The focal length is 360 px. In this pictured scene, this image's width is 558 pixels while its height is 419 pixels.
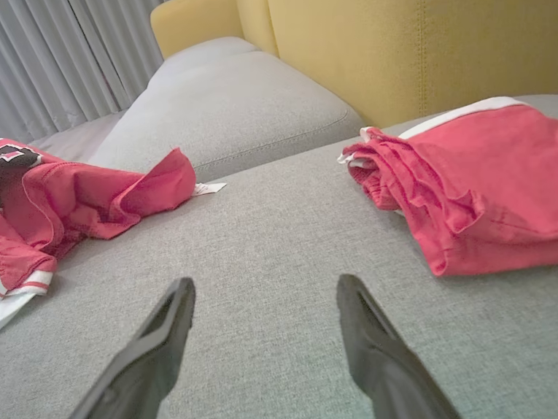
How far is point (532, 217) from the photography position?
0.176 metres

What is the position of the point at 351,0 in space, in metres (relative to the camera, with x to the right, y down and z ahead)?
(0.119, -0.347, 0.654)

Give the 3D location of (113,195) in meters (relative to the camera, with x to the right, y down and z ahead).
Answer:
(-0.154, -0.012, 0.331)

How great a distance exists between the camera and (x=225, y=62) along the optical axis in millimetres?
1296

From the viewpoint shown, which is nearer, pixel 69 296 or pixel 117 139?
pixel 69 296

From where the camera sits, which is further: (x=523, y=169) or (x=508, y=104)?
(x=508, y=104)

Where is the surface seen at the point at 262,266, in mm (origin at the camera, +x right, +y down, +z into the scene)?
(-10, 37, 229)

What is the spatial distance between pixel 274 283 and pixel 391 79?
0.480 metres

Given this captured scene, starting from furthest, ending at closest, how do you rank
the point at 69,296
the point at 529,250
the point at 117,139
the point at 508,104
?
1. the point at 117,139
2. the point at 508,104
3. the point at 69,296
4. the point at 529,250

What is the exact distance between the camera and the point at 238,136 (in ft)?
2.004

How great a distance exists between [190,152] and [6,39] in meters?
3.481

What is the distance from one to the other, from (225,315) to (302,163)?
22.0 cm

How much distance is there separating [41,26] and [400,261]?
3.824 metres

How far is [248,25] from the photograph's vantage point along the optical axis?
2076 mm

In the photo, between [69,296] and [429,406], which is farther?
[69,296]

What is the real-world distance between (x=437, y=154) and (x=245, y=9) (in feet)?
7.080

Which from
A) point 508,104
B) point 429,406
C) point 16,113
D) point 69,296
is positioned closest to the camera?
point 429,406

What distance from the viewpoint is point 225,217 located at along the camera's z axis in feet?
0.986

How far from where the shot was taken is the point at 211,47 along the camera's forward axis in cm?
216.7

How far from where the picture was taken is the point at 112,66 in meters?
3.288

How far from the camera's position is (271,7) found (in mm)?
1382

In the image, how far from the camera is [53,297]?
0.256 metres

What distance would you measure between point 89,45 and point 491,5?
3483mm
